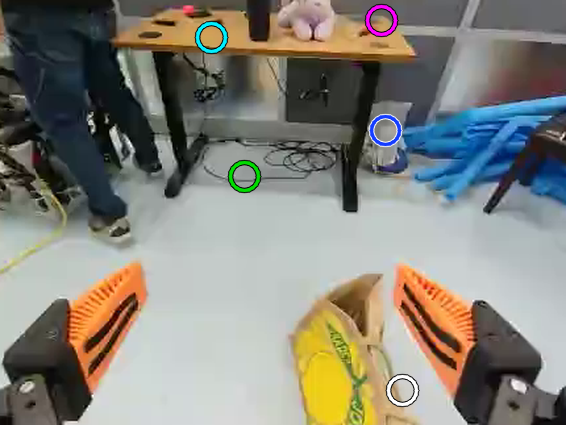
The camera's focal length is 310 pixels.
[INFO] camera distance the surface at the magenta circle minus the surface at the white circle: 0.40 m
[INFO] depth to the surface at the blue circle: 1.59 m
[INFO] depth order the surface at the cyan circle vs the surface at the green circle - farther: the surface at the green circle
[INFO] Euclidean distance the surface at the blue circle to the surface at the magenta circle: 0.49 m
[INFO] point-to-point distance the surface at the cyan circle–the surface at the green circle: 0.74 m
